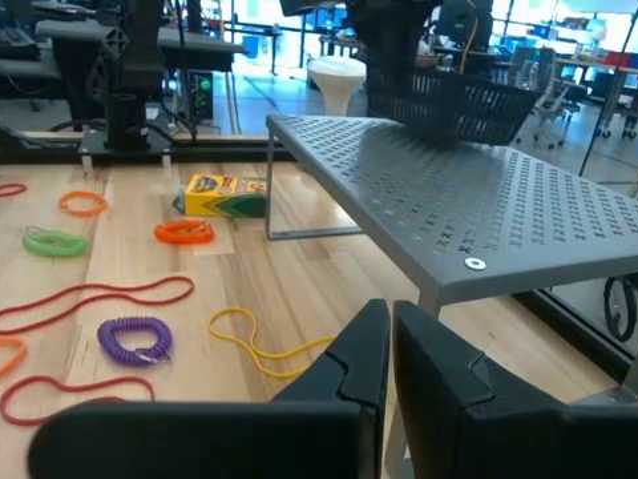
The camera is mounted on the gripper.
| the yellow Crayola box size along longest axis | 9.3 centimeters. |
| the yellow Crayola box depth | 51.7 centimeters. |
